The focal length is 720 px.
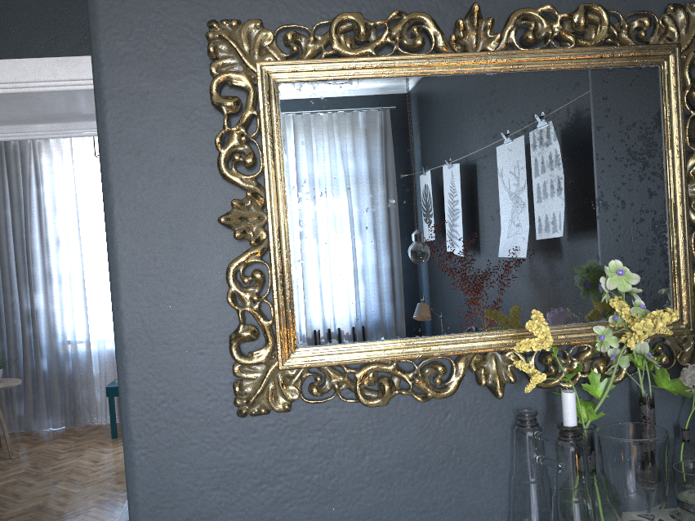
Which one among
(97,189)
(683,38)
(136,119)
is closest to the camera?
(136,119)

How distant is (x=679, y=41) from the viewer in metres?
1.51

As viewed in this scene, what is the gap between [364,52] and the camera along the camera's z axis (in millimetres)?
1420

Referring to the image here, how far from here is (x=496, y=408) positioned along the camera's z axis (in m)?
1.50

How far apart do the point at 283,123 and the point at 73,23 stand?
1.44 metres

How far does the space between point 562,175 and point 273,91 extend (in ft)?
1.99

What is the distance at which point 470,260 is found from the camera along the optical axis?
1.47 metres

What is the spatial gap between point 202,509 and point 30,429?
6161mm

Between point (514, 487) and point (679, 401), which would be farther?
point (679, 401)

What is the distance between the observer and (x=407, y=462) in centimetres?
148

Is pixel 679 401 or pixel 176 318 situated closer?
pixel 176 318

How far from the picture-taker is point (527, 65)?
1465 millimetres

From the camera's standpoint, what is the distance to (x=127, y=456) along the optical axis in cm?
141

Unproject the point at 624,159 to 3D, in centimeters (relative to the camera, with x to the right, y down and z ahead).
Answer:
(57, -21, 150)

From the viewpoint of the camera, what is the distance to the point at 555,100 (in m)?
1.48

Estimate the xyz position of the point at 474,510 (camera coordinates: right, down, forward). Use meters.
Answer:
(0.26, 0.52, 1.50)

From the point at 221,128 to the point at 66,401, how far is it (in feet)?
20.3

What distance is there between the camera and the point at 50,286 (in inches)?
270

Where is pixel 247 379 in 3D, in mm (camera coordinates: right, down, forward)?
(-197, 232, 1410)

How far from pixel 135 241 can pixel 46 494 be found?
13.9ft

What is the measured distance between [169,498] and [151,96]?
31.1 inches

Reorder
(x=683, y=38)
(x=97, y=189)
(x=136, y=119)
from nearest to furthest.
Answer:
(x=136, y=119), (x=683, y=38), (x=97, y=189)

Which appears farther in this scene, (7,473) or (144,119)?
(7,473)
